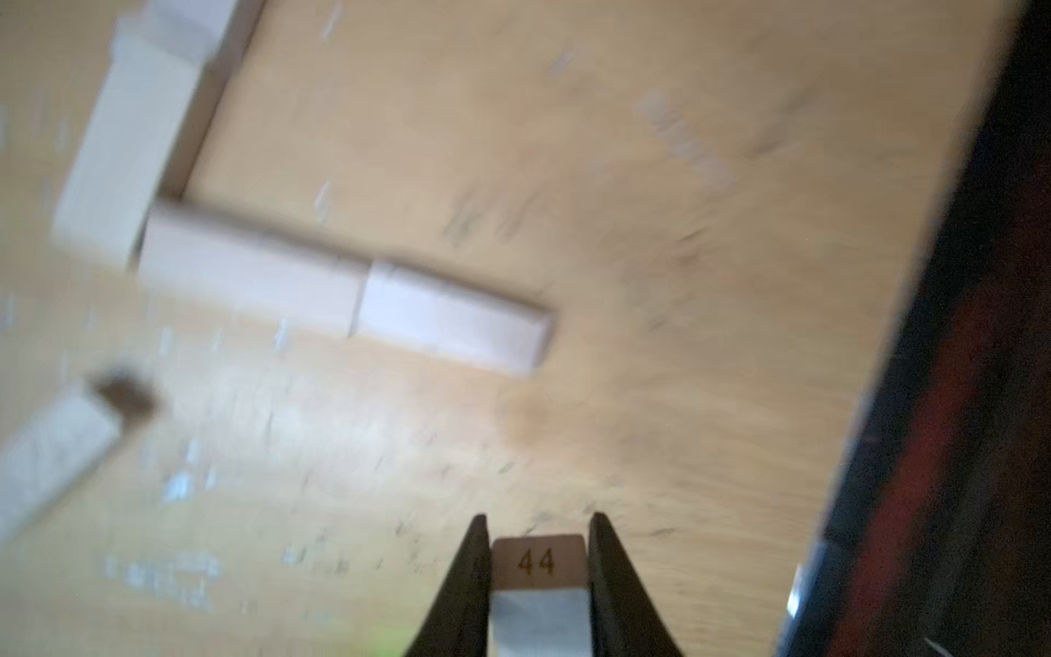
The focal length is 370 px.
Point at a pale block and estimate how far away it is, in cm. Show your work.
Pixel: (425, 313)
Edge pixels: (363, 294), (545, 349)
Size in pixels = sqrt((545 - 363)^2 + (349 - 294)^2) = 190 px
True size ≈ 9.1 cm
Depth = focal length * true size / size in pixels = 370 * 9.1 / 190 = 17.7 cm
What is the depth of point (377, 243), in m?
0.181
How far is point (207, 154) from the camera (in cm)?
16.7
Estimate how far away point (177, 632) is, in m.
0.189
